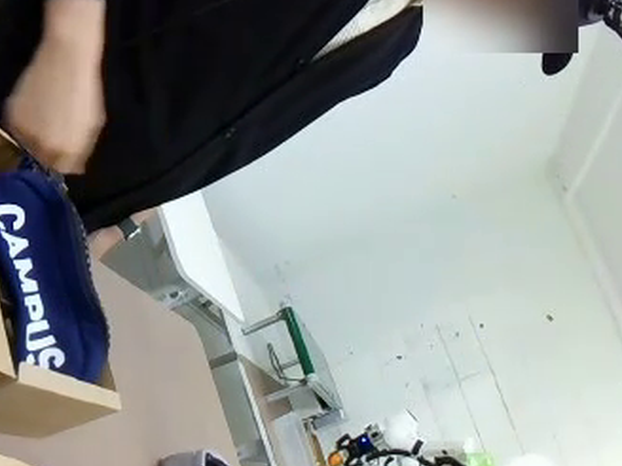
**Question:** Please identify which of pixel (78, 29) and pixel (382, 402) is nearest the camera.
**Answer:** Pixel (78, 29).

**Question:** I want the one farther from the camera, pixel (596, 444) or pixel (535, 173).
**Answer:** Pixel (535, 173).

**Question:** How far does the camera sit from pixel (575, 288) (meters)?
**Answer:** 3.7 m.

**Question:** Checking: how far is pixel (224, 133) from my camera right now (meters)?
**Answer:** 0.8 m.

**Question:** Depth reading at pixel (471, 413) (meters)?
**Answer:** 3.5 m.

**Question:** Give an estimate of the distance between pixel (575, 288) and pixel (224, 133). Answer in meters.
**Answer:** 3.3 m.

